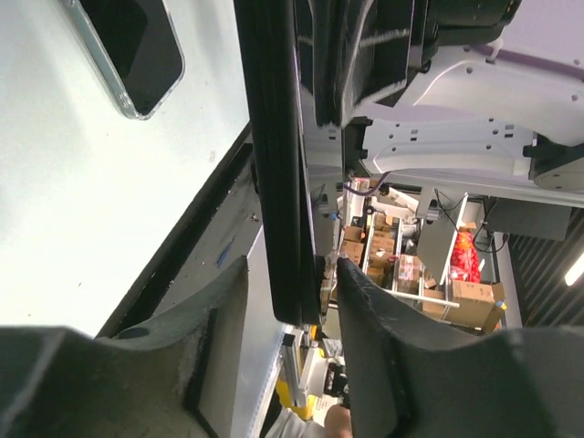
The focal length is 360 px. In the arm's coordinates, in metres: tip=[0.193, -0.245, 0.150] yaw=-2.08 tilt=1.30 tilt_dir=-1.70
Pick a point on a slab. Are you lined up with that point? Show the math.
Slab: pixel (278, 182)
Where the gripper would land if lowered straight down: (24, 218)
Offset right in the picture ≈ -0.026 m (measured parallel to the ground, though from here the point appears right of the landing spot)
Offset up in the picture ≈ 0.049 m
Picture right, in the arm's axes = (cos(yaw), sin(yaw)) = (cos(-2.08), sin(-2.08)) = (-0.487, -0.873)
Picture up, in the arm's axes = (-sin(yaw), cos(yaw)) = (0.873, -0.487)
Move = offset right × picture right + offset up × picture up = -0.026 × (-0.487, -0.873) + 0.049 × (0.873, -0.487) = (0.055, -0.001) m
Goal = tip + move = (0.193, -0.245) + (0.055, -0.001) = (0.248, -0.246) m
Distance to move = √(0.055² + (-0.001)²) = 0.055 m
Lined up (within 0.02 m)? 0.055 ≥ 0.02, so no
